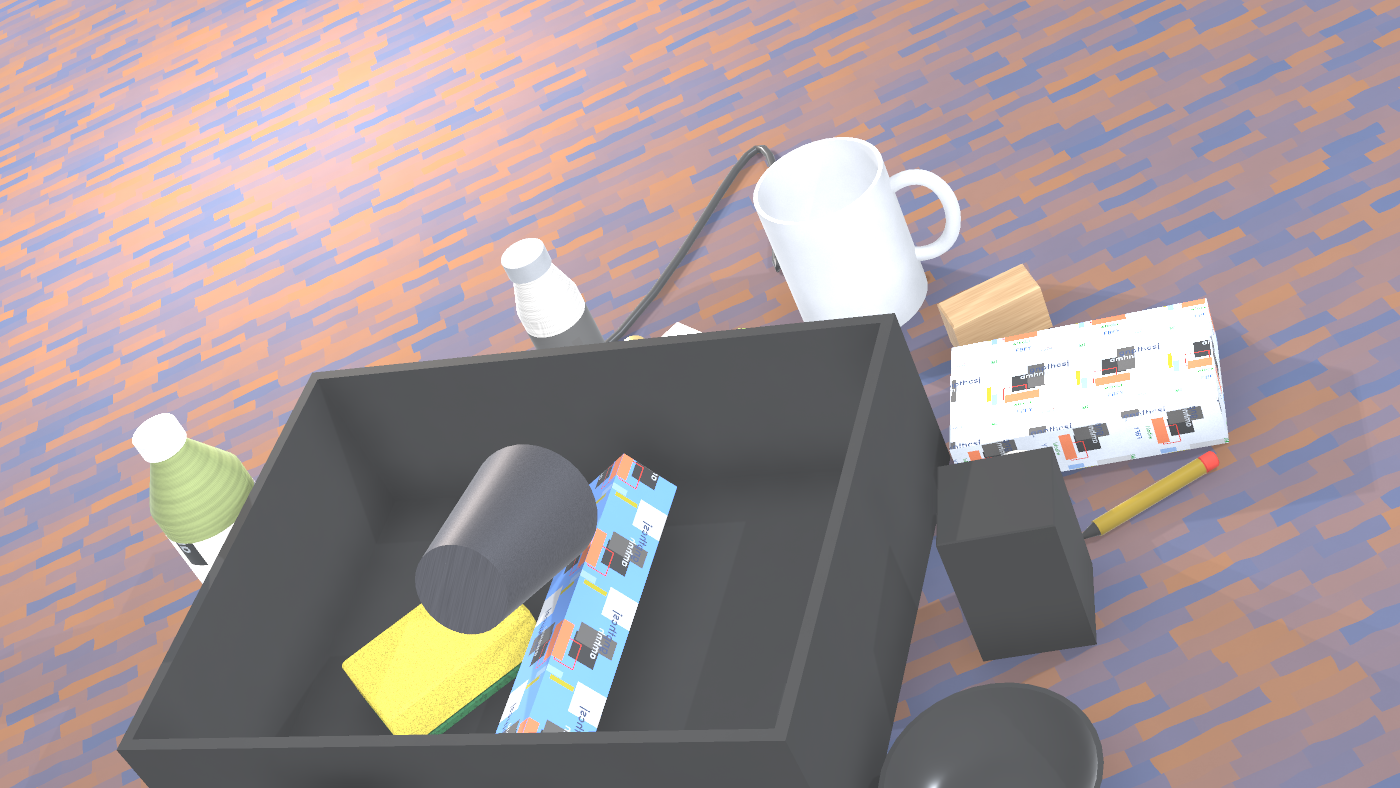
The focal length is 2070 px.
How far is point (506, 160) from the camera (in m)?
1.691
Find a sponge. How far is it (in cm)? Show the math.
Pixel: (436, 670)
Edge pixels: (413, 609), (482, 702)
Span in the image = √((482 − 413)² + (702 − 609)²) = 116 px
Real span ≈ 7.4 cm
Distance from the camera = focal length × real span / span in the image = 2070 × 7.4 / 116 = 132.1 cm
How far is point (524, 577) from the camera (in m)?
1.141
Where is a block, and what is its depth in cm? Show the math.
Pixel: (996, 309)
Edge pixels: (946, 328), (1041, 293)
Span in the image = √((1041 − 946)² + (328 − 293)²) = 101 px
Real span ≈ 6.3 cm
Distance from the camera = focal length × real span / span in the image = 2070 × 6.3 / 101 = 129.1 cm
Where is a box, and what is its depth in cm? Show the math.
Pixel: (1092, 389)
Edge pixels: (950, 416), (1220, 369)
Span in the image = √((1220 − 950)² + (416 − 369)²) = 274 px
Real span ≈ 15.8 cm
Distance from the camera = focal length × real span / span in the image = 2070 × 15.8 / 274 = 119.4 cm
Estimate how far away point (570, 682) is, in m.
1.166
